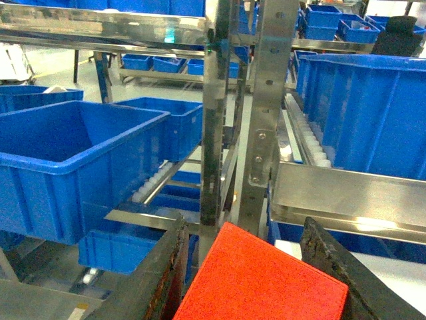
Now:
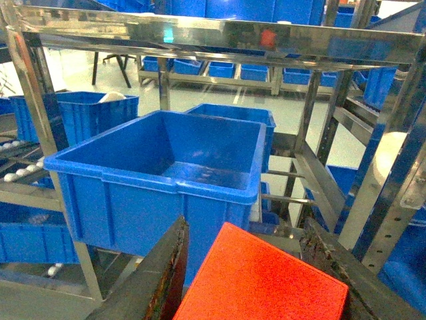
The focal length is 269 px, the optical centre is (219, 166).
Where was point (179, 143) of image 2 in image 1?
[95, 131]
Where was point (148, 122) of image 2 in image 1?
[60, 111]
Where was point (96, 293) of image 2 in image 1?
[13, 276]
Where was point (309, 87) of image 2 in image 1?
[237, 80]
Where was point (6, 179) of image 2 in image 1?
out of view
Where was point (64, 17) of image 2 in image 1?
out of view
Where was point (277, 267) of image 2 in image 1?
on the gripper
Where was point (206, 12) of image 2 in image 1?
[109, 5]
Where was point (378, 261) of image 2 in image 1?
hidden
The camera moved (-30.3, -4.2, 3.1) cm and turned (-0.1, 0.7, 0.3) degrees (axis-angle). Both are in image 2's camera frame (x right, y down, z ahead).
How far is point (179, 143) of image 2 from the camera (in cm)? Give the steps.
Match in image 1: (95, 131)
Lens distortion: small
With the camera's turn undone = (95, 131) rotated by (0.1, -0.7, -0.3) degrees = (91, 131)
Parallax in x = 91 - 179 = -88 px
Pixels from centre = 91 - 219 = -128 px
Depth = (focal length × move right - pixels from centre × move ahead) / parallax = (269 × (-30.3) - (-128) × 3.1) / (-88) = (-8150.7 - (-396.8)) / (-88) = -7753.9 / (-88) = 88.1 cm
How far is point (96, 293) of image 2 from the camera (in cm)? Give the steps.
Match in image 1: (13, 276)
Lens distortion: small
With the camera's turn undone = (13, 276) rotated by (0.1, -0.7, -0.3) degrees = (8, 278)
Parallax in x = 8 - 96 = -88 px
Pixels from centre = 8 - 219 = -211 px
Depth = (focal length × move right - pixels from centre × move ahead) / parallax = (269 × (-30.3) - (-211) × 3.1) / (-88) = (-8150.7 - (-654.1)) / (-88) = -7496.6 / (-88) = 85.2 cm
